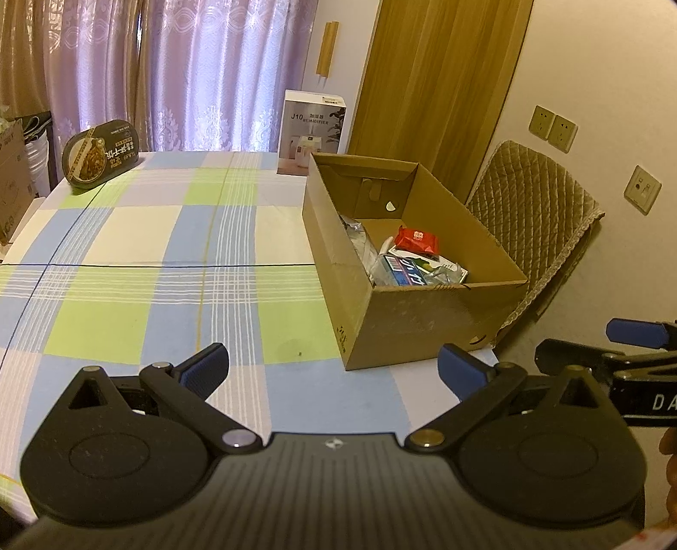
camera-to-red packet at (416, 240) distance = 46 cm.
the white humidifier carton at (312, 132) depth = 65 cm.
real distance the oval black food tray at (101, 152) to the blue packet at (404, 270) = 67 cm.
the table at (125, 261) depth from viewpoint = 41 cm.
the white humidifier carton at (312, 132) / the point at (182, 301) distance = 46 cm.
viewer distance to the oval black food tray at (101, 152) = 53 cm.
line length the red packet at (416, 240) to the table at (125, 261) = 44 cm.
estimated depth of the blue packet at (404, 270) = 38 cm.
